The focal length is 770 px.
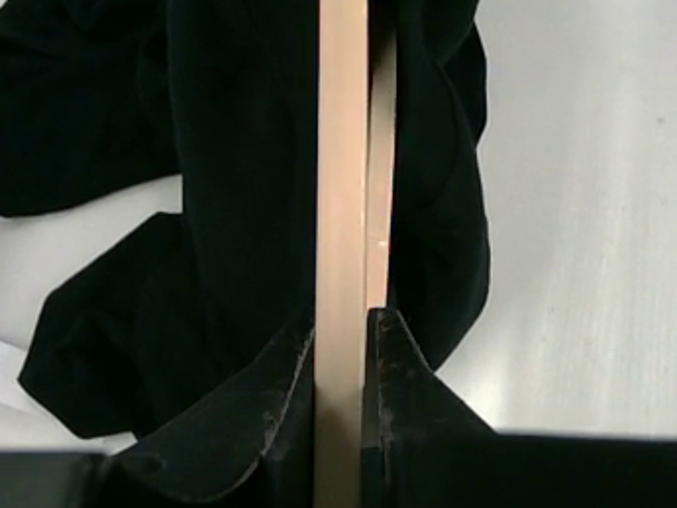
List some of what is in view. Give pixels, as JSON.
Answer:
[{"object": "t-shirt", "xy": [234, 67]}, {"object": "hanger", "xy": [342, 26]}]

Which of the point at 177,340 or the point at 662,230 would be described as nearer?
the point at 177,340

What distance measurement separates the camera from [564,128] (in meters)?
0.455

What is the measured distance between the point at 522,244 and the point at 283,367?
0.343 meters

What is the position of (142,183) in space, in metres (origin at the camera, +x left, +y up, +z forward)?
(0.115, 0.042, 0.455)

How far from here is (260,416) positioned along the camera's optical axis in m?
0.089

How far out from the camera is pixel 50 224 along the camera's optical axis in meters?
0.448

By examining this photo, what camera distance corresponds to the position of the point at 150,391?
39.1 cm

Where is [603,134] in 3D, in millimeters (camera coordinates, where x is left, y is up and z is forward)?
(-159, 72, 452)

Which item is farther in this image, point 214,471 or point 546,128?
point 546,128

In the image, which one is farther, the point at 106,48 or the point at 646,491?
the point at 106,48

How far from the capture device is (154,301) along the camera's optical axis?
40.4 centimetres

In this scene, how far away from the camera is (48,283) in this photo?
43.6 centimetres

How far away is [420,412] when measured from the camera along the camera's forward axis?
3.53 inches

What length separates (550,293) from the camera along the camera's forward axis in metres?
0.421

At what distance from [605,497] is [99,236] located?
0.437m

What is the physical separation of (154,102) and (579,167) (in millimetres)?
252

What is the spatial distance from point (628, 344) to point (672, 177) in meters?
0.107
